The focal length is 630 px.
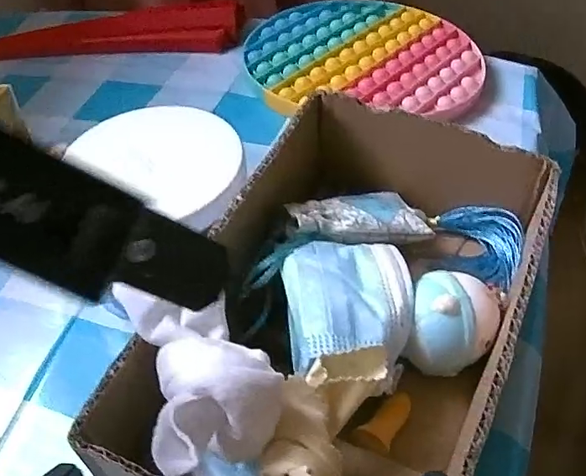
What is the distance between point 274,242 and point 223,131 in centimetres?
6.3

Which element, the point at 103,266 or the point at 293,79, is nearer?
the point at 103,266

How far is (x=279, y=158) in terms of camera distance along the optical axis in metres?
0.300

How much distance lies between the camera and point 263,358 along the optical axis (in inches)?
8.24

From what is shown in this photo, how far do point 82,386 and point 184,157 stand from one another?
122 mm

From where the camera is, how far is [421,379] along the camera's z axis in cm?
27.6

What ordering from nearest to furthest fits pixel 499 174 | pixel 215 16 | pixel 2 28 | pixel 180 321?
pixel 180 321 < pixel 499 174 < pixel 215 16 < pixel 2 28

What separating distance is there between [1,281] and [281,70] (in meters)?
0.254

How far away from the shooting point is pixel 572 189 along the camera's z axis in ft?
3.715

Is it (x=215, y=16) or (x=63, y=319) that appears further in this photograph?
(x=215, y=16)

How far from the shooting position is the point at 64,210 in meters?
0.102

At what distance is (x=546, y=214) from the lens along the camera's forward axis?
0.870 feet

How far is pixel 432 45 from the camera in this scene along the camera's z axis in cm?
48.3

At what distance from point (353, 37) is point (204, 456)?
15.31 inches

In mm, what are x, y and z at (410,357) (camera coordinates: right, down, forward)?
(51, 50, 262)

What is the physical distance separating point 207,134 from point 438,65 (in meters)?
0.234

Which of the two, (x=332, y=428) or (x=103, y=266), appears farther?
(x=332, y=428)

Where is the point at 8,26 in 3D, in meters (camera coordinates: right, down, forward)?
(-0.290, -0.232, 0.584)

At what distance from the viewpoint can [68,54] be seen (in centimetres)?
52.3

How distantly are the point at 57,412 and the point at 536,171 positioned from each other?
0.865 ft

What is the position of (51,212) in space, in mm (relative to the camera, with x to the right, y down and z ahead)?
(-41, -5, 101)

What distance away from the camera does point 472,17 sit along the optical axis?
3.622 ft

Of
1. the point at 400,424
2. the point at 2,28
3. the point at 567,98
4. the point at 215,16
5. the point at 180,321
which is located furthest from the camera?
the point at 567,98
